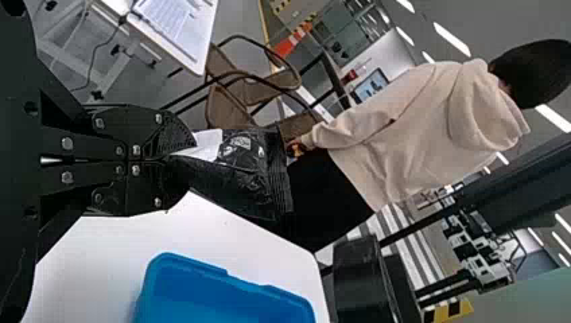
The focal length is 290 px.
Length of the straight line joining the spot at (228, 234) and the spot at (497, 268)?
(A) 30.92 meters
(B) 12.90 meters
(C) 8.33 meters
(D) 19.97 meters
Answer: C
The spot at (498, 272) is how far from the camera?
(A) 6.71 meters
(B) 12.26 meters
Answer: A
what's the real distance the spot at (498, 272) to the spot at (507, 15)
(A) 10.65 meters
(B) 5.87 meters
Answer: B
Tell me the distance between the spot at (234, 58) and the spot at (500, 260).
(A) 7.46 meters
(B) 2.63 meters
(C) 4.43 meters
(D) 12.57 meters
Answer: A
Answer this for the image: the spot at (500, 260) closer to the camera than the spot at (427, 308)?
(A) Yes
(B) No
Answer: B
